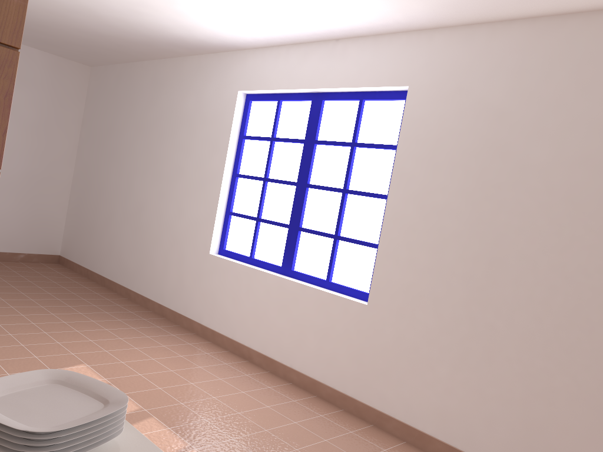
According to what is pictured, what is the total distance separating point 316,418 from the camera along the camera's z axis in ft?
10.5

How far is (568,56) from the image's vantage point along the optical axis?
270 cm

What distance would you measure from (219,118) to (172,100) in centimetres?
83

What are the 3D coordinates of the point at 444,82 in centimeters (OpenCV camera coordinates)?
(87, -87, 317)

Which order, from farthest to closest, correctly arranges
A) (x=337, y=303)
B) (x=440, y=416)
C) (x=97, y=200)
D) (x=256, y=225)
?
(x=97, y=200) → (x=256, y=225) → (x=337, y=303) → (x=440, y=416)

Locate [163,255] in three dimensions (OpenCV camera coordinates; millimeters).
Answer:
(-1324, 281, 5028)

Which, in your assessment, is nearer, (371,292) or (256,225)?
(371,292)

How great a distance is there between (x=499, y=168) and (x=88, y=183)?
497 cm

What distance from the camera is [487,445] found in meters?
2.78

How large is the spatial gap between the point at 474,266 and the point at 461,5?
144 cm

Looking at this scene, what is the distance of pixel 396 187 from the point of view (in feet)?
10.9

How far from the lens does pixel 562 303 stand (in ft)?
8.55

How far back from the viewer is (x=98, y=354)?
3.61 meters

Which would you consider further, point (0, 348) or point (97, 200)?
point (97, 200)

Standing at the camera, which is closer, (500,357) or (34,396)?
(34,396)

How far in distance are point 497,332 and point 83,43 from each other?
4799 millimetres

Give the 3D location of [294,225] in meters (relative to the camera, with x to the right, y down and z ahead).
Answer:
(-0.05, -0.01, 4.03)

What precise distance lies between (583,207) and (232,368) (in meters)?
2.54

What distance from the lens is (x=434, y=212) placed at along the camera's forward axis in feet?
10.3

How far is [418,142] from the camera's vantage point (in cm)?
325

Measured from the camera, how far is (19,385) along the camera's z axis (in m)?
0.93

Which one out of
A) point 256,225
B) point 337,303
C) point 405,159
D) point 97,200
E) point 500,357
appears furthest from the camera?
point 97,200

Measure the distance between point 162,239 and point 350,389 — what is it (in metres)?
2.53
